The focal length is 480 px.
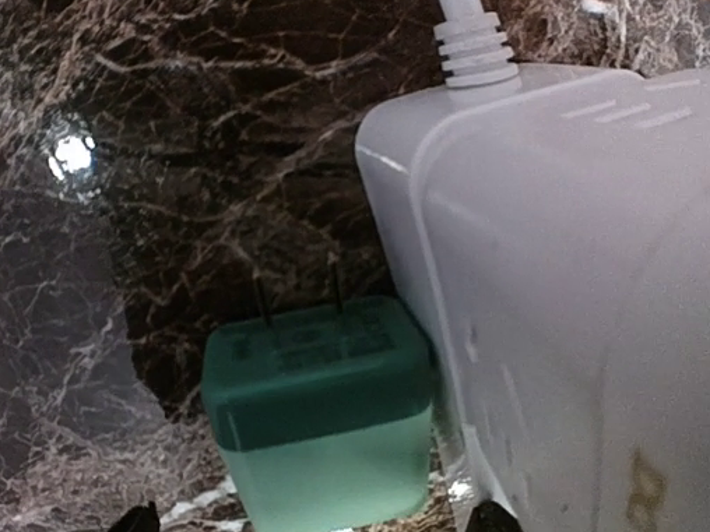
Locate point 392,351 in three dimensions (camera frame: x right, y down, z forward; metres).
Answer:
(0.006, 0.015, 0.081)

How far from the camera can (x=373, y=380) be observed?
7.9cm

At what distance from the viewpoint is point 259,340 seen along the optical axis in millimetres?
89

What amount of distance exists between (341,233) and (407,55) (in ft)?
0.124

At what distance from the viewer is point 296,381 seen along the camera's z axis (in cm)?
7.8

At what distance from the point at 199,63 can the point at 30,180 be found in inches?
1.60

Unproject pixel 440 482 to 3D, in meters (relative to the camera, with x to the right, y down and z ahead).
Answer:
(0.026, 0.064, 0.131)

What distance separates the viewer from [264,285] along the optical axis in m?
0.096

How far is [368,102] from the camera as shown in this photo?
87 mm

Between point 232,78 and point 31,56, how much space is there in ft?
0.131

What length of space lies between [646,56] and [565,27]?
26 mm

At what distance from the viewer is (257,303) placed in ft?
0.320

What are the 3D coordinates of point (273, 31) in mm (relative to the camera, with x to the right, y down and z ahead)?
(-14, -43, 79)

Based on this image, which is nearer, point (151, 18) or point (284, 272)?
point (151, 18)

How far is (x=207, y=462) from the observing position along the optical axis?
11.1cm

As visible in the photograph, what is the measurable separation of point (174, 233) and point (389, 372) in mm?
49

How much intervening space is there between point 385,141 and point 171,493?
0.343 ft

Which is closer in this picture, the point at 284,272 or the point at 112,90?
the point at 112,90

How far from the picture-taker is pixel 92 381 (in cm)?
9.6

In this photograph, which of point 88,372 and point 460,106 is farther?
point 88,372

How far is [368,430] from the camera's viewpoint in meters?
0.082
